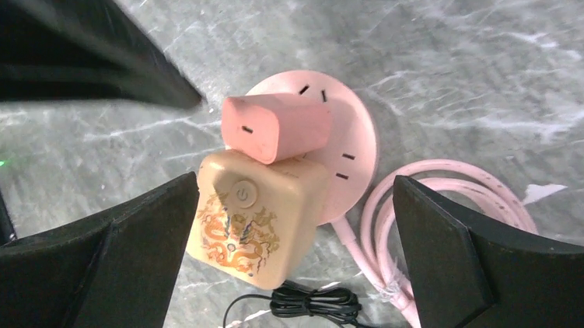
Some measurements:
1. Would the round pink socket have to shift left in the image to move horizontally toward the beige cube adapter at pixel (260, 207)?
yes
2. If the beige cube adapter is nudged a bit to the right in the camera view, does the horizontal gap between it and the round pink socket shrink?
yes
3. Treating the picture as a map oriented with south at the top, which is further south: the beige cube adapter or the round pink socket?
the round pink socket
